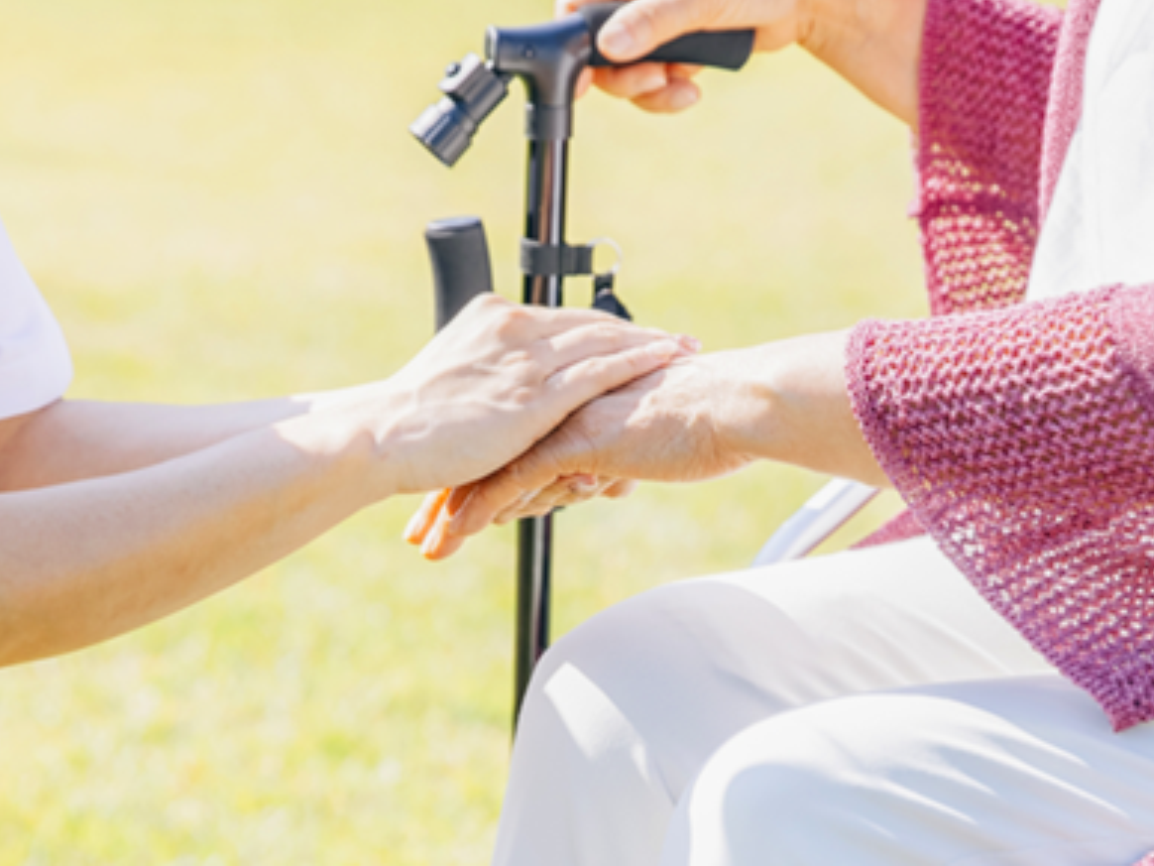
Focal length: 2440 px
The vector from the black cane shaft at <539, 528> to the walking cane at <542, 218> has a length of 0.17m.
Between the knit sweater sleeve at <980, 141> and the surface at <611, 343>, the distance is 0.28m.
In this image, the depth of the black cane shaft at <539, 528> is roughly 1.29m.
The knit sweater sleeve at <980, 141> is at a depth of 1.36m.
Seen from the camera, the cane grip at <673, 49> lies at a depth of 1.31m.
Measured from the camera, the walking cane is 1.26m away.
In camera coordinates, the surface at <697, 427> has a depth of 1.14m.
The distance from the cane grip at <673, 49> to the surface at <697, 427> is 0.26m.
